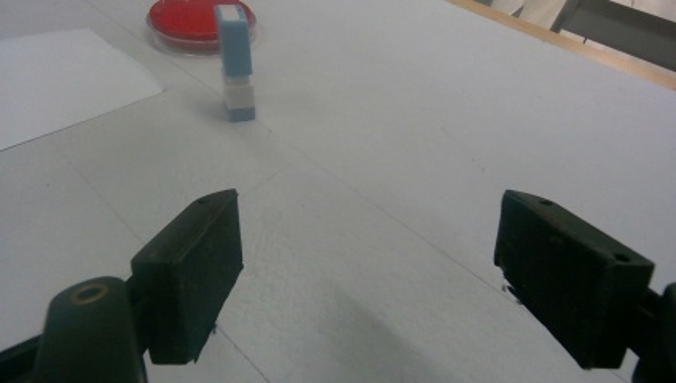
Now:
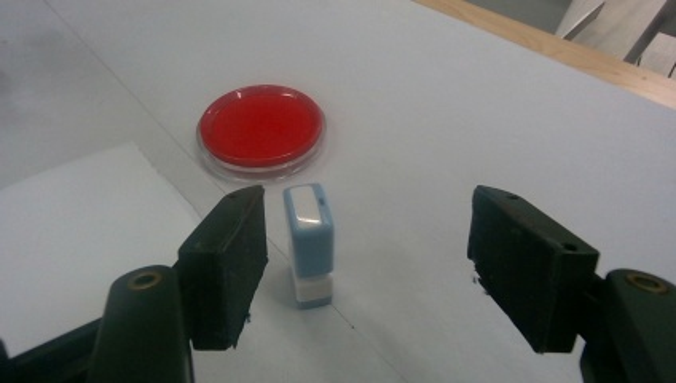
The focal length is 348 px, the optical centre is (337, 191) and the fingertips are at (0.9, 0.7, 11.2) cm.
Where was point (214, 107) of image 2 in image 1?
[161, 1]
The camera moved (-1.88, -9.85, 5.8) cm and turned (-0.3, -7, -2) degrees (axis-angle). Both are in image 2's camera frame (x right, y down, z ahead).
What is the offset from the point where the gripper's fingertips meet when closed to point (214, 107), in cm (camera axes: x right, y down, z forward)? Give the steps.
Same point in image 1: (161, 1)
Lens distortion: small
Corrected for the turn = (161, 1) rotated by (0.3, 7, 2) degrees = (217, 3)
Shift in y = 3 - 107 = -104 px
Pixels from centre = 3 - 191 = -188 px
Depth = (focal length · move down - pixels from centre · move ahead) / shift = (348 · (-9.85) - (-188) · 5.8) / (-104) = (-3427.8 - (-1090.4)) / (-104) = -2337.4 / (-104) = 22.5 cm
Right of the camera = (x - centre x) · depth / focal length = (214 - 337) · 22.5 / 348 = -8.0 cm
Down from the camera = (y - centre y) · depth / focal length = (107 - 191) · 22.5 / 348 = -5.4 cm
From the fingertips = (right, down, depth) - fingertips = (-8.0, -5.4, 22.5) - (0.9, 0.7, 11.2) = (-8.9, -6.1, 11.3) cm
Between the fingers? no
